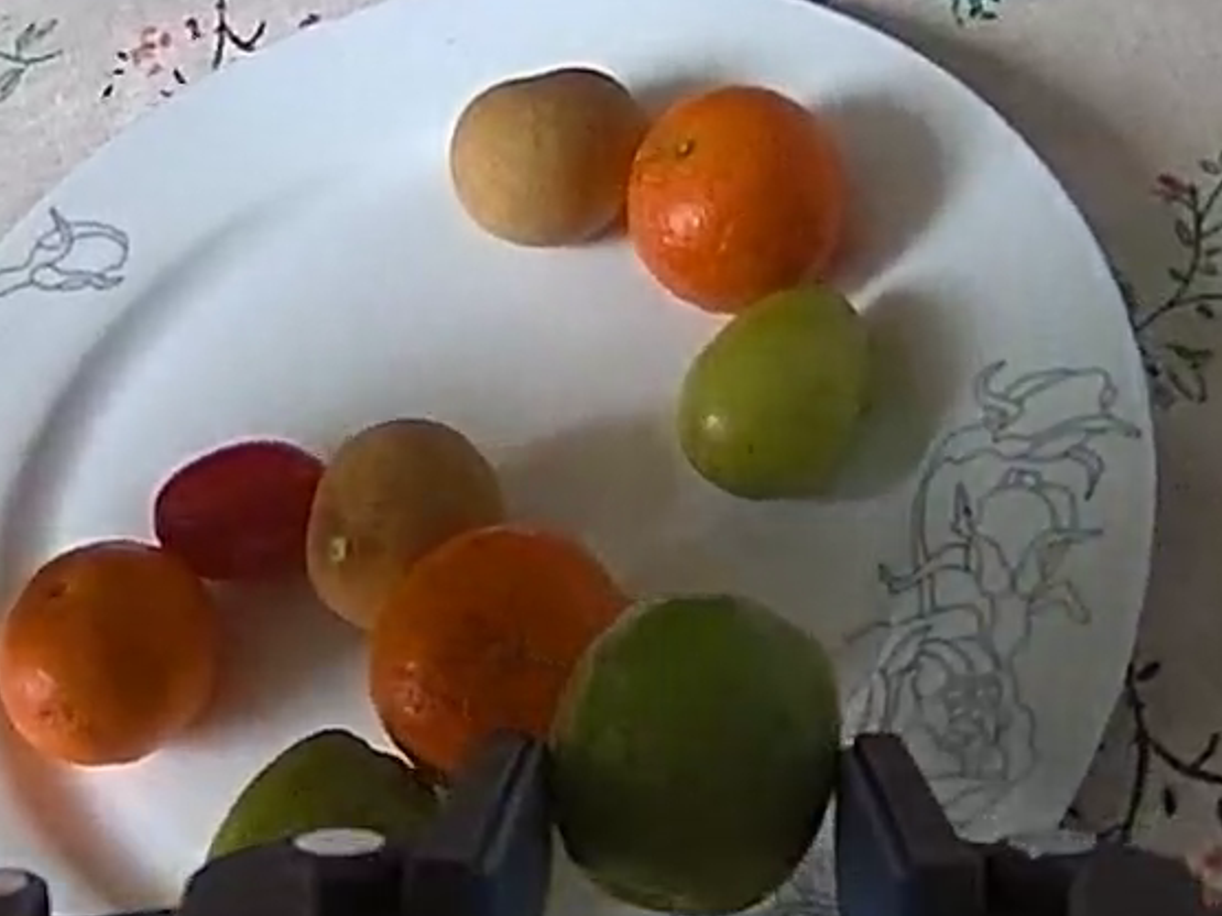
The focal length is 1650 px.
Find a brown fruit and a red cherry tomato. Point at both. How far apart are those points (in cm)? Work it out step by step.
Brown fruit: at (404, 481), depth ~ 21.5 cm
Red cherry tomato: at (234, 509), depth ~ 22.8 cm
Difference in the image plane ~ 2.8 cm
Depth difference = 22.8 - 21.5 = 1.3 cm
Straight-line distance = sqrt(difference in the image plane**2 + depth difference**2) = sqrt(2.8**2 + 1.3**2) = 3.1 cm
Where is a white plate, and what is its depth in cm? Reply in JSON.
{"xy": [258, 263], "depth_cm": 27.5}
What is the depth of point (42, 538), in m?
0.251
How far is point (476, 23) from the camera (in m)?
0.283
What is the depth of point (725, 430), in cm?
21.7
